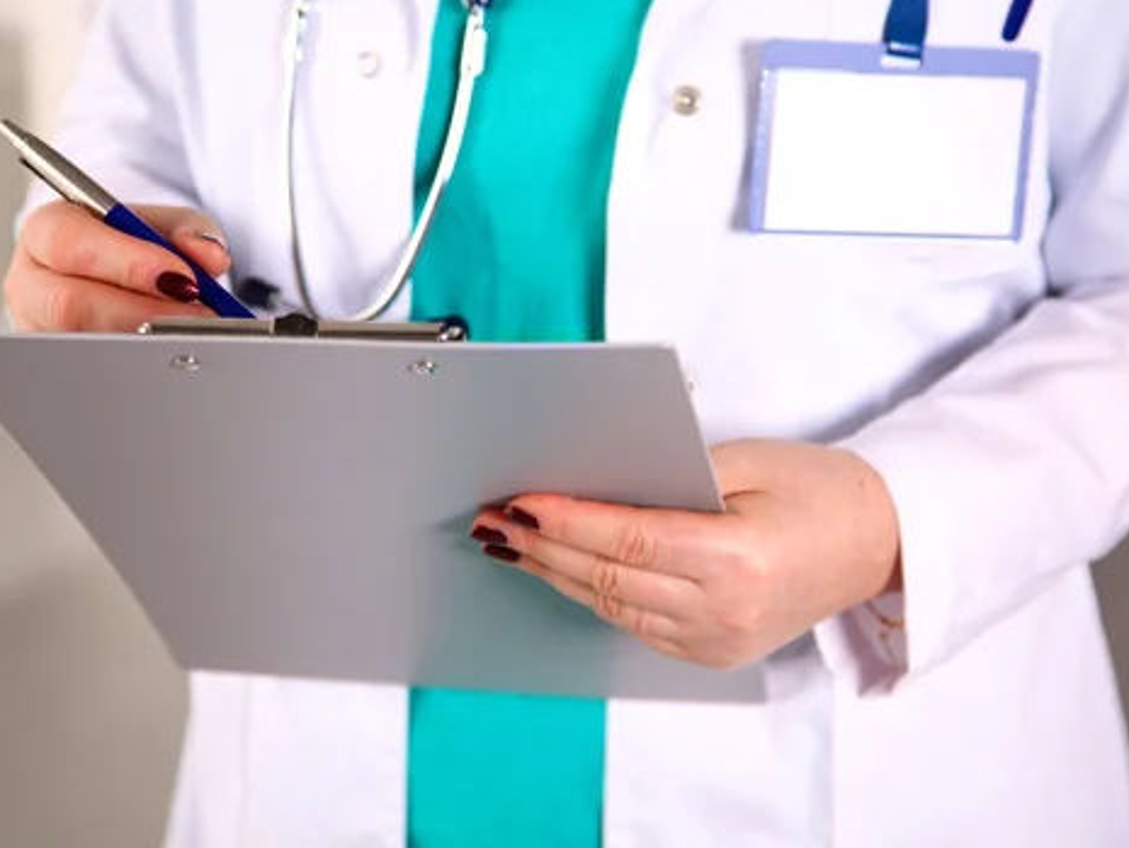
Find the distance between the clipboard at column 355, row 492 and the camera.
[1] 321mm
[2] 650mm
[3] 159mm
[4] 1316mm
2
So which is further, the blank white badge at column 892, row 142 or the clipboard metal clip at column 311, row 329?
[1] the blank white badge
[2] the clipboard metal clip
1
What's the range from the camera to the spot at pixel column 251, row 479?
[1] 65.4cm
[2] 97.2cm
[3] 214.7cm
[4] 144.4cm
1
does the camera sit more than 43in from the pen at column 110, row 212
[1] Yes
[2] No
2
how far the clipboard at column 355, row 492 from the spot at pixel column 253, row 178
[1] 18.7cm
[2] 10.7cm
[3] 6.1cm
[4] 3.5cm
1
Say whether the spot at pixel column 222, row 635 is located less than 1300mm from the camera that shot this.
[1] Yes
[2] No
1
